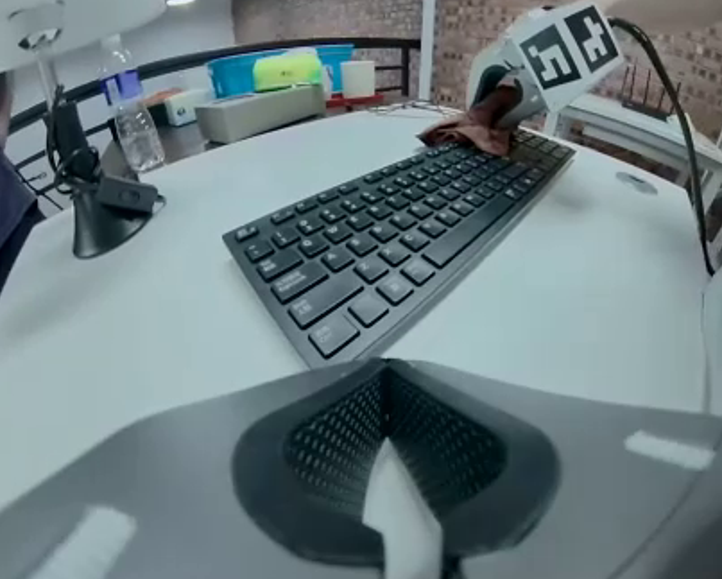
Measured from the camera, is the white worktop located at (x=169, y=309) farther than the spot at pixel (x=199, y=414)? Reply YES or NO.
YES
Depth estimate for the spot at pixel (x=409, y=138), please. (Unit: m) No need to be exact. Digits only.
0.35
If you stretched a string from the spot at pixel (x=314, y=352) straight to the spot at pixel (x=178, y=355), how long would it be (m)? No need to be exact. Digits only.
0.08
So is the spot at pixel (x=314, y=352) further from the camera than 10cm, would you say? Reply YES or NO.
YES
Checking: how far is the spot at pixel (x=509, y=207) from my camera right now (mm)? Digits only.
191
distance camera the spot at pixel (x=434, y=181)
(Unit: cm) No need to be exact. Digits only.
22
